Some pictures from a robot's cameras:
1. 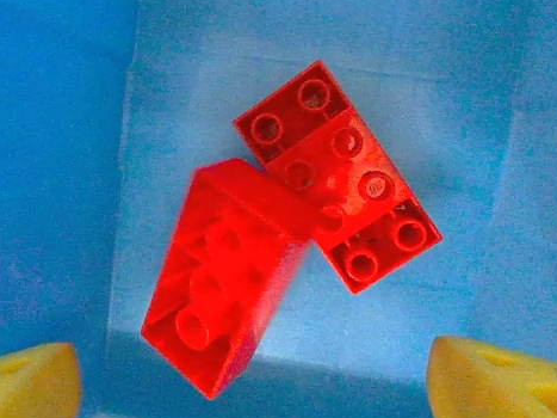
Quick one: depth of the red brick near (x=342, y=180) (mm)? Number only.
135

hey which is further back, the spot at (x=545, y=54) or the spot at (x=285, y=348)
spot at (x=285, y=348)

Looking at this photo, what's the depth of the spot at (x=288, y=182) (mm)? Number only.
136

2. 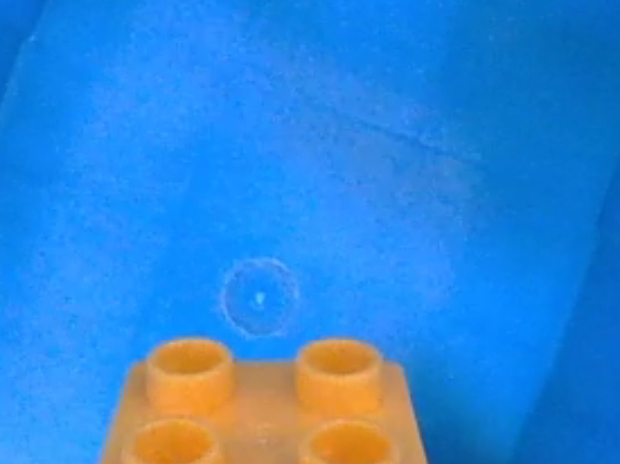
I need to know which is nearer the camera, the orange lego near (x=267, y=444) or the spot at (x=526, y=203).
orange lego near (x=267, y=444)

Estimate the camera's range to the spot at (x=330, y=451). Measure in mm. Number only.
81

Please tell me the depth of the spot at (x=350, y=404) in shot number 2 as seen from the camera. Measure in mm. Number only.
90

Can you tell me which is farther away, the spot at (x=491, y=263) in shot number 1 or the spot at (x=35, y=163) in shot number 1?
spot at (x=491, y=263) in shot number 1

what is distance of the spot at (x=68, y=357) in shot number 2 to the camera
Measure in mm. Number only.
181

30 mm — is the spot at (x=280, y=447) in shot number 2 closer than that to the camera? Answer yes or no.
no

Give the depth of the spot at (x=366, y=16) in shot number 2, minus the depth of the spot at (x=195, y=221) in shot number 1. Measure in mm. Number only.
60

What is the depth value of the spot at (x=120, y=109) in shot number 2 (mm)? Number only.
179

